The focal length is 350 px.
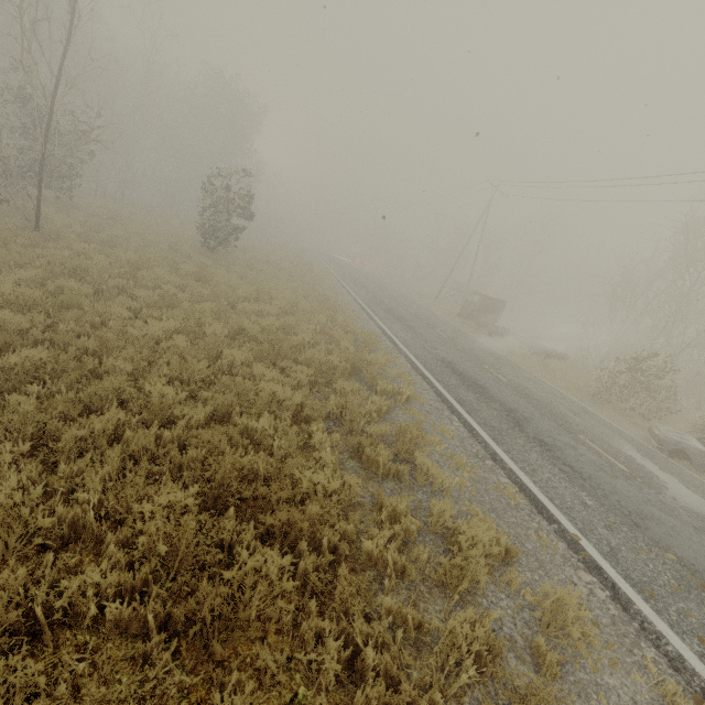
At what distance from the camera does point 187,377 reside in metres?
6.66

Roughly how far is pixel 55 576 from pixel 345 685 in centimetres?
269

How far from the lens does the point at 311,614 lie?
11.4 feet

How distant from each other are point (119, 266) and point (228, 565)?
1221 centimetres

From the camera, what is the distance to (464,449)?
759 cm

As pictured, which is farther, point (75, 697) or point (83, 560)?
point (83, 560)

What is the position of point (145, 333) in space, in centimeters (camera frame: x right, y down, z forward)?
(-470, -44, 802)

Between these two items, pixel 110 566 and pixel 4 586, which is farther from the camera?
pixel 110 566

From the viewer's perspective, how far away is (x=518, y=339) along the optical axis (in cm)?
2345

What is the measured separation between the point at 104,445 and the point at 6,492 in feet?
4.41

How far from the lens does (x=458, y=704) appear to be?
3.11 meters

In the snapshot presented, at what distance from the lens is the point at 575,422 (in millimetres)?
10977

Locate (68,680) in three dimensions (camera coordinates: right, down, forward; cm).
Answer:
(-208, 240, 259)

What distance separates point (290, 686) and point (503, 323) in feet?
108

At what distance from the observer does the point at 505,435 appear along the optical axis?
8492mm

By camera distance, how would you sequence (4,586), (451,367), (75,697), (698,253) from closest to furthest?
(75,697) → (4,586) → (451,367) → (698,253)

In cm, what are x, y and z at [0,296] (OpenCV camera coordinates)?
(-718, -113, 719)

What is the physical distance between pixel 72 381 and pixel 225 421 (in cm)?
232

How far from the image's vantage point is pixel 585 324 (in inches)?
901

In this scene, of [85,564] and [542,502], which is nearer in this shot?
[85,564]

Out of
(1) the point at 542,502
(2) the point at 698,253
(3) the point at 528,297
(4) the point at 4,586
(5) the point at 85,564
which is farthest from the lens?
(3) the point at 528,297
